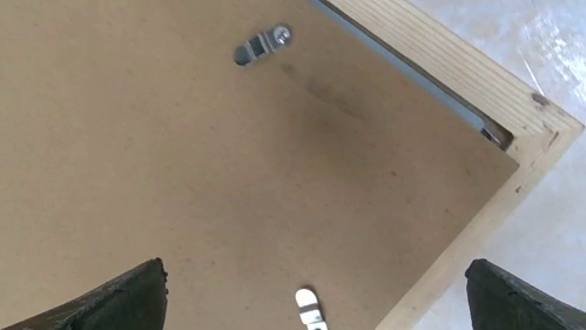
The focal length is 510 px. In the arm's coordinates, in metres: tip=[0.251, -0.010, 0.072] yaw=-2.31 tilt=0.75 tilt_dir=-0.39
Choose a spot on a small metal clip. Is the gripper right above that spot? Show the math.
Small metal clip: at (273, 39)
Going straight down, the gripper lands at: (363, 225)
Error right in the picture ≈ -0.036 m
Error up in the picture ≈ 0.072 m
Picture right, in the arm's axes = (cos(yaw), sin(yaw)) = (cos(-2.31), sin(-2.31)) = (-0.674, -0.739)
Picture up, in the arm's axes = (-sin(yaw), cos(yaw)) = (0.739, -0.674)
Move = error right × picture right + error up × picture up = -0.036 × (-0.674, -0.739) + 0.072 × (0.739, -0.674) = (0.077, -0.022) m
Target = tip + move = (0.251, -0.010) + (0.077, -0.022) = (0.328, -0.032) m
Distance to move = √(0.077² + (-0.022)²) = 0.080 m
Lined up (within 0.02 m)? 0.080 ≥ 0.02, so no
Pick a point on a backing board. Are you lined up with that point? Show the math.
Backing board: at (65, 147)
Going straight down, the gripper lands at: (363, 225)
Error right in the picture ≈ -0.142 m
Error up in the picture ≈ 0.029 m
Picture right, in the arm's axes = (cos(yaw), sin(yaw)) = (cos(-2.31), sin(-2.31)) = (-0.674, -0.739)
Picture up, in the arm's axes = (-sin(yaw), cos(yaw)) = (0.739, -0.674)
Move = error right × picture right + error up × picture up = -0.142 × (-0.674, -0.739) + 0.029 × (0.739, -0.674) = (0.117, 0.085) m
Target = tip + move = (0.251, -0.010) + (0.117, 0.085) = (0.368, 0.075) m
Distance to move = √(0.117² + 0.085²) = 0.145 m
Lined up (within 0.02 m)? 0.145 ≥ 0.02, so no
